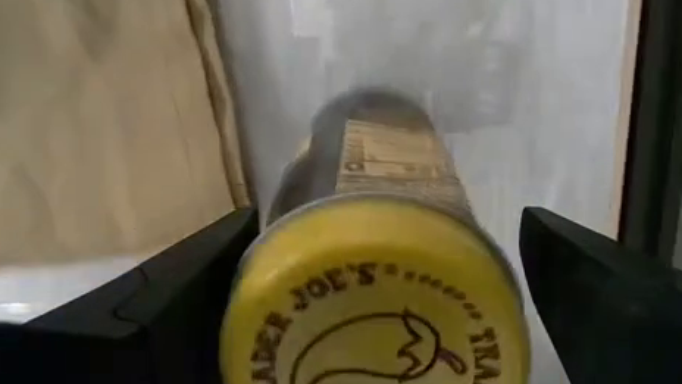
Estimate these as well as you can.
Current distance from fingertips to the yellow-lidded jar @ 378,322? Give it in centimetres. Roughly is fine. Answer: 4
